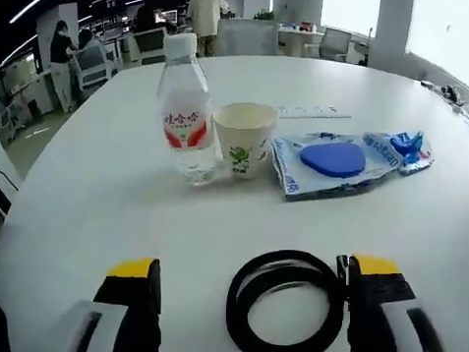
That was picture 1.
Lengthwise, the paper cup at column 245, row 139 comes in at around 10 centimeters.
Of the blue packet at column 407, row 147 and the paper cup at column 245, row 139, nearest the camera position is the paper cup.
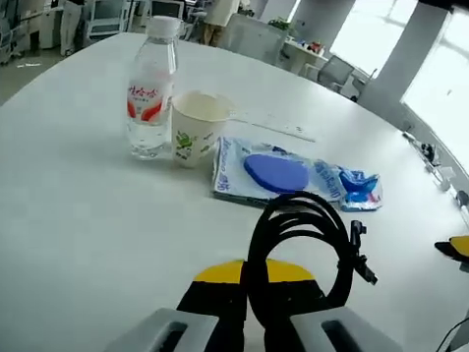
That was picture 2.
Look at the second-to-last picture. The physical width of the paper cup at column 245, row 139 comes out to 6 centimeters.
